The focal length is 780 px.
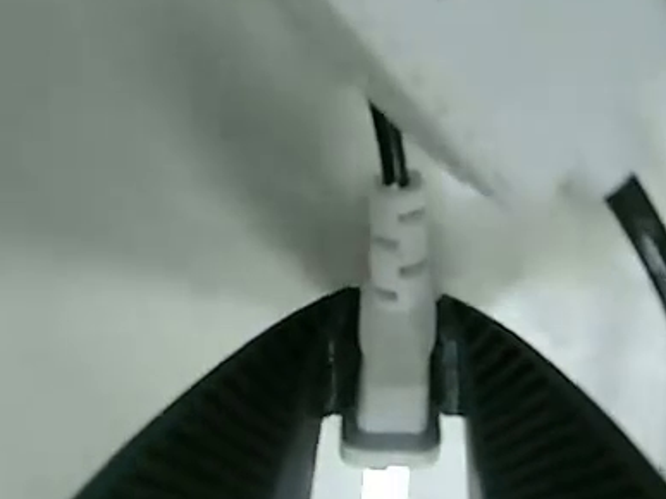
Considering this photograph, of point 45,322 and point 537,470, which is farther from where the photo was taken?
point 45,322

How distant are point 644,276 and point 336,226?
48 millimetres

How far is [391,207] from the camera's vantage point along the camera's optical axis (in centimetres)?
10.8

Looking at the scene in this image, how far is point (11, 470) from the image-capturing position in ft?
0.51

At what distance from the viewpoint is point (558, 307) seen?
0.12 m

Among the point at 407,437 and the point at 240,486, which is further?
the point at 407,437

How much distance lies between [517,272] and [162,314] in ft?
0.19

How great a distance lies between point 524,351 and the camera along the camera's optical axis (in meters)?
0.11

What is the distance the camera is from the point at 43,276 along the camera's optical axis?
130 millimetres

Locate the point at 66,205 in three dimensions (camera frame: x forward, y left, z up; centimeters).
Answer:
(12.2, 4.0, 0.7)

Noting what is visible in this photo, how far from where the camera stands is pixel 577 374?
5.08 inches

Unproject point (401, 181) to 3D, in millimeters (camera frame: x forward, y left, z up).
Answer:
(108, -10, 9)

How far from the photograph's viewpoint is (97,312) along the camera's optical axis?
0.435 ft

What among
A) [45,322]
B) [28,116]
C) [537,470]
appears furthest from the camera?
[45,322]

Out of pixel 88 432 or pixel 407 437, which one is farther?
pixel 88 432

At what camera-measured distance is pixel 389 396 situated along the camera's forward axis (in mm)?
119

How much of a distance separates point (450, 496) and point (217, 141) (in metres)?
0.08

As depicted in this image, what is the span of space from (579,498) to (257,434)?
0.127ft

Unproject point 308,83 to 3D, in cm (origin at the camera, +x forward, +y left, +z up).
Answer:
(10.6, 0.3, 2.3)

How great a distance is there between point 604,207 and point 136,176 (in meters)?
0.07

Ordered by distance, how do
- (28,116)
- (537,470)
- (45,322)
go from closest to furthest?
(537,470), (28,116), (45,322)

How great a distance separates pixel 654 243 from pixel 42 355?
0.10 metres

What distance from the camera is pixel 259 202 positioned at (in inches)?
4.64
